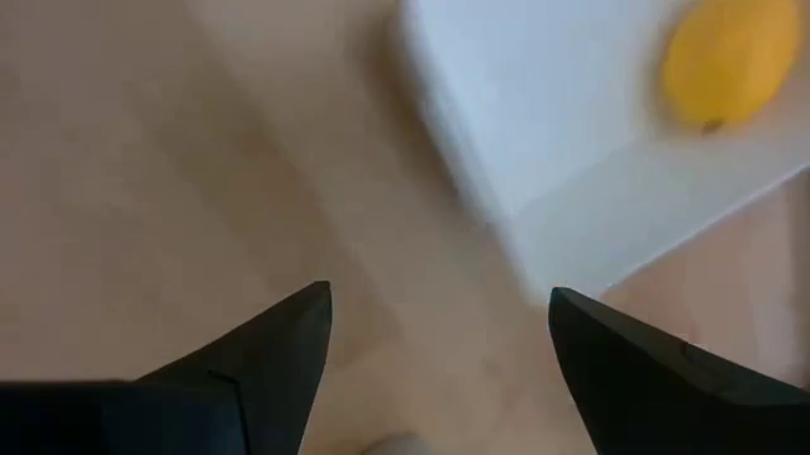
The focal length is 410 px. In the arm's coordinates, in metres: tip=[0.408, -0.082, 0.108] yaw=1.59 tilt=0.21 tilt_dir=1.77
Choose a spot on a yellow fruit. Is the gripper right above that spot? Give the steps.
Yellow fruit: at (732, 49)
Where the gripper would land: (382, 197)
Error right in the image ≈ 0.150 m
Error up in the image ≈ 0.070 m
Image right, in the arm's axes = (cos(yaw), sin(yaw)) = (cos(1.59), sin(1.59)) = (-0.019, 1.000)
Image up, in the arm's axes = (-sin(yaw), cos(yaw)) = (-1.000, -0.019)
Move = error right · image right + error up · image up = 0.150 · (-0.019, 1.000) + 0.070 · (-1.000, -0.019) = (-0.073, 0.149) m
Goal = tip + move = (0.408, -0.082) + (-0.073, 0.149) = (0.335, 0.067) m
Distance to move = √((-0.073)² + 0.149²) = 0.166 m
Lined up (within 0.02 m)? 0.166 ≥ 0.02, so no
